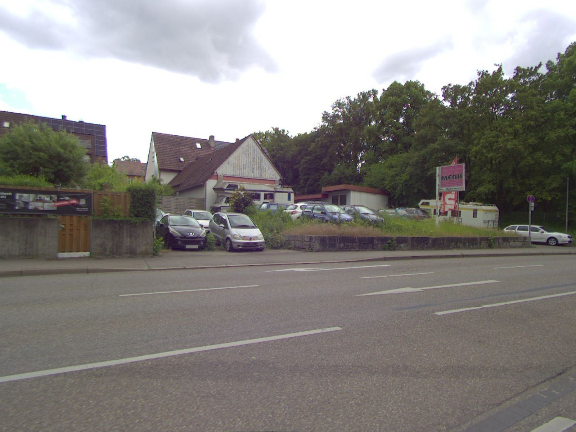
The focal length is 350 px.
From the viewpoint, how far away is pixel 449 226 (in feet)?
67.7

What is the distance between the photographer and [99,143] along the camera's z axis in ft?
136

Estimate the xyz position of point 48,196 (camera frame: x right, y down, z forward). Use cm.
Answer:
(-766, -59, 1096)

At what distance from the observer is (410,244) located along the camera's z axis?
720 inches

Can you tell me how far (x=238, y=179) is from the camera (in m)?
28.7

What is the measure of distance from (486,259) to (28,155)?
76.7 feet

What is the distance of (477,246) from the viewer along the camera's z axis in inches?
783

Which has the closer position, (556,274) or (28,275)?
(28,275)

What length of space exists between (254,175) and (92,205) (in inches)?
861

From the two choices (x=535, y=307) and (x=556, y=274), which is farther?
(x=556, y=274)

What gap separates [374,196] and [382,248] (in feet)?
87.1

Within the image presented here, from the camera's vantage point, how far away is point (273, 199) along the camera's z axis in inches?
1201

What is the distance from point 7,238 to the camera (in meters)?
10.3

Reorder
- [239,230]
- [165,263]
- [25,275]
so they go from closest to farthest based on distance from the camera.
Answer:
[25,275]
[165,263]
[239,230]

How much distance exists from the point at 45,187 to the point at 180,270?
5.56 meters

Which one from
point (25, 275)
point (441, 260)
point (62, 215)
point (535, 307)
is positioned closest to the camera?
point (535, 307)

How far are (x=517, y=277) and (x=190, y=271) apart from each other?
8.74m

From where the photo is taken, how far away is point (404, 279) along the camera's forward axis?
8991 millimetres

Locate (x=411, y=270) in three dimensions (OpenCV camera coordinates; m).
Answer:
(3.64, 1.54, 10.70)

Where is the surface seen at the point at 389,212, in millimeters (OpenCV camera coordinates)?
(5810, -211, 20674)

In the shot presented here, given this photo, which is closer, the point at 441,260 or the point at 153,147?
the point at 441,260

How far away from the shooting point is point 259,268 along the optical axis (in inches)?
399

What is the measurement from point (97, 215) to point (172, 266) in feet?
12.6
